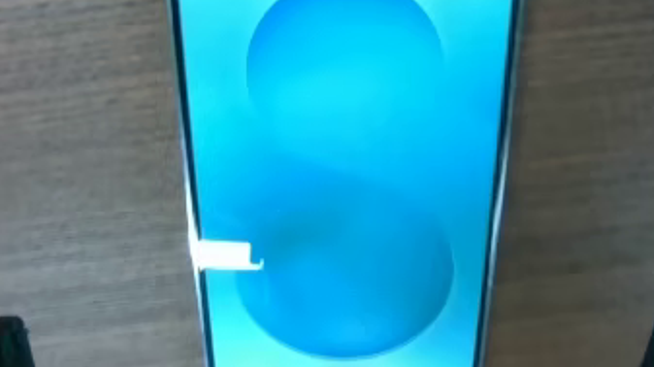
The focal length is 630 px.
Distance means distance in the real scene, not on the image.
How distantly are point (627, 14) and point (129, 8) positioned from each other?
10.6 cm

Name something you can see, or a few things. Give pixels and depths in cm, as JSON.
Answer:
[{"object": "phone", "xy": [342, 127], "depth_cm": 14.1}]

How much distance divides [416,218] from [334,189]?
21mm

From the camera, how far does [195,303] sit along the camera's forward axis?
0.164 meters

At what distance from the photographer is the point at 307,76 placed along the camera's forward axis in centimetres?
13.6

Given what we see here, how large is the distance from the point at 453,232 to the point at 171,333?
3.04 inches

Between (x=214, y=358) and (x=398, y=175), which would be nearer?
(x=398, y=175)

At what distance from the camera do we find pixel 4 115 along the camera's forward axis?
0.462 ft

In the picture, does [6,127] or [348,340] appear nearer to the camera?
[6,127]

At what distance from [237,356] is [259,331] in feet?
0.033

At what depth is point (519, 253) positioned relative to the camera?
15.8 centimetres

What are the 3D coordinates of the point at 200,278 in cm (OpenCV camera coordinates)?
(-3.1, 2.3, 16.0)

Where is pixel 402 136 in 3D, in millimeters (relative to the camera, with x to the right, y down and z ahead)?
(17, -11, 143)

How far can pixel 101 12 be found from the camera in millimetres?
130

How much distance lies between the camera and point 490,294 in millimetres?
163

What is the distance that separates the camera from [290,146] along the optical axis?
14.4cm

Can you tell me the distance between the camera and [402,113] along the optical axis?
0.459 ft
